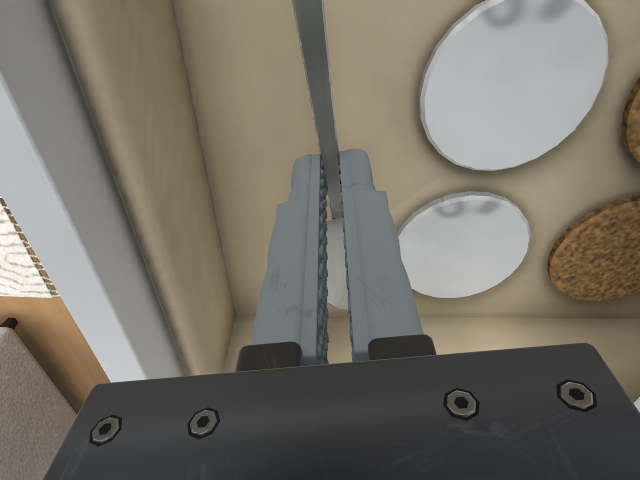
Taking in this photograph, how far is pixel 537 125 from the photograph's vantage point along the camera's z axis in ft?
0.739

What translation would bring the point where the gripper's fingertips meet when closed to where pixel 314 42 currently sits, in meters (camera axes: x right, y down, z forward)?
(-0.007, -0.036, -0.034)

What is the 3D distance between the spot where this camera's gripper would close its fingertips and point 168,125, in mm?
86

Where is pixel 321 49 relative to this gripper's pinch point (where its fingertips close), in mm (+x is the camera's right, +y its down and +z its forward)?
(-5, -35, -33)

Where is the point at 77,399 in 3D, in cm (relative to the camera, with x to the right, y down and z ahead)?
(-109.1, 71.7, 180.6)

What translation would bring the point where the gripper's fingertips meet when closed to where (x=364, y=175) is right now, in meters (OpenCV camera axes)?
(0.010, 0.006, -0.026)

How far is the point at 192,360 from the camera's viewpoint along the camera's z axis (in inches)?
9.28

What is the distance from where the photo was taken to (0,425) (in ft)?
4.250

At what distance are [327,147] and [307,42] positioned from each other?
0.038 meters

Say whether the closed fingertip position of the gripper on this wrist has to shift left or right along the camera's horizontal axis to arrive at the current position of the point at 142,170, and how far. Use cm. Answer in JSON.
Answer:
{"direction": "left", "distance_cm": 7.8}

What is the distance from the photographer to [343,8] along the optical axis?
0.648 ft

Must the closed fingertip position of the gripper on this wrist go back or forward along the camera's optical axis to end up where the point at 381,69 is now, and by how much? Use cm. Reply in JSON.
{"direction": "forward", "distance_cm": 5.0}

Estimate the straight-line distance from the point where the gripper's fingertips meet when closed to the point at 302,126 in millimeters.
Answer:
81

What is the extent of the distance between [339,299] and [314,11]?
132 millimetres

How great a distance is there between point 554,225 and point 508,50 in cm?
13.5

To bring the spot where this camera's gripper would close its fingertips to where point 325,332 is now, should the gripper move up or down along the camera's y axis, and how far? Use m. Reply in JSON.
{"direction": "down", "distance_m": 0.052}

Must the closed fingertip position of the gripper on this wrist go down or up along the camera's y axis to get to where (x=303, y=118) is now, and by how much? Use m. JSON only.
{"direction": "up", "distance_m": 0.042}

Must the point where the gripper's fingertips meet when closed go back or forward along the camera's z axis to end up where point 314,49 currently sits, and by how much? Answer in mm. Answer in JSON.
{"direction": "back", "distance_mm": 33}

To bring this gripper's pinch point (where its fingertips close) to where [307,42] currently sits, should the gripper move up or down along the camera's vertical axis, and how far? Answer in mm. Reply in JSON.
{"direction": "up", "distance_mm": 36}

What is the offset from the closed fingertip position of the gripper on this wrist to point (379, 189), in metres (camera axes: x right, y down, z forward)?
(0.034, -0.004, 0.097)
